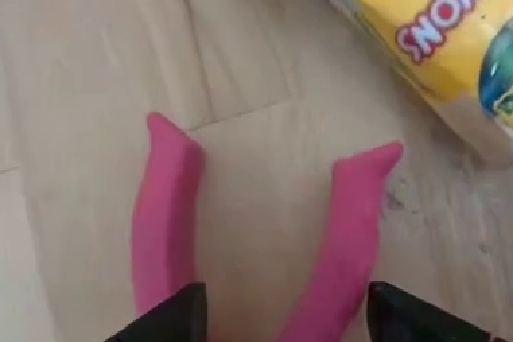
Relative to my fingertips, how far to the side is the pliers near (323,294) (mm)?
=> 8 mm right
